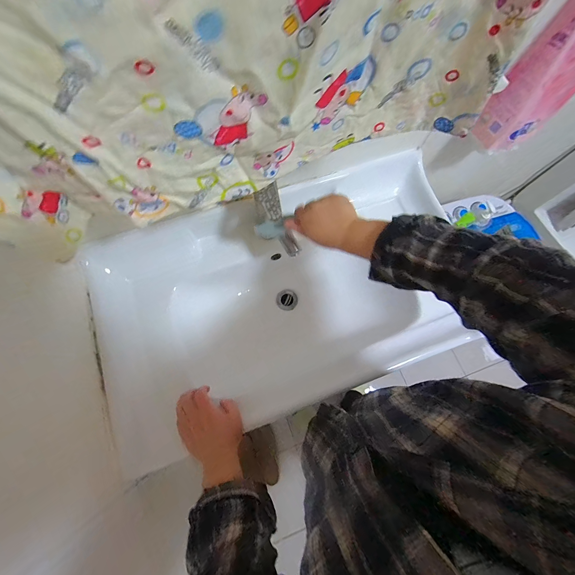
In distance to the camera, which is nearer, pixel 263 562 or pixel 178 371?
pixel 263 562

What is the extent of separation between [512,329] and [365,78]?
30.6cm

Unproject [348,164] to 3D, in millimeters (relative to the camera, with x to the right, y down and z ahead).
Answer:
(165, -332, 710)

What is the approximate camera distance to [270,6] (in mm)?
192

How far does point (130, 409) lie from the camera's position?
0.475 meters

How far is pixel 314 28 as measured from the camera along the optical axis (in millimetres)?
204

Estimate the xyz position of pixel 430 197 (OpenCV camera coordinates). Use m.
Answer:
(0.352, -0.222, 0.648)

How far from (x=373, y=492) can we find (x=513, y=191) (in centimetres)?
194.1

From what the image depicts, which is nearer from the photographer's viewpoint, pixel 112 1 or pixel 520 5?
pixel 112 1

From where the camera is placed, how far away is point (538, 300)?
0.250 m

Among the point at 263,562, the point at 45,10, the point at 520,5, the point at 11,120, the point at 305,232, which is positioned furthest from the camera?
the point at 305,232

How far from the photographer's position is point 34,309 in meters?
0.414

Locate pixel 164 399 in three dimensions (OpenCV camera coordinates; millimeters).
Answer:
(-243, 221, 519)

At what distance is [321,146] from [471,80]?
175 mm

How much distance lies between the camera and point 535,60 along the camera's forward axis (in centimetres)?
50.3

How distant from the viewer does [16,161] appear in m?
0.236

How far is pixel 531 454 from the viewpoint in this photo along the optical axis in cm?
18.7

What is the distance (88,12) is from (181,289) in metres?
0.482

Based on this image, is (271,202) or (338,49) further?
(271,202)

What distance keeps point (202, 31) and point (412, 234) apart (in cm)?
30.9

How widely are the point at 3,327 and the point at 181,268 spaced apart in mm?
297

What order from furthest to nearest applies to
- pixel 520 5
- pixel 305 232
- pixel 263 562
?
pixel 305 232
pixel 263 562
pixel 520 5

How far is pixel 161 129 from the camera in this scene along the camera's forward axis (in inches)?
9.82
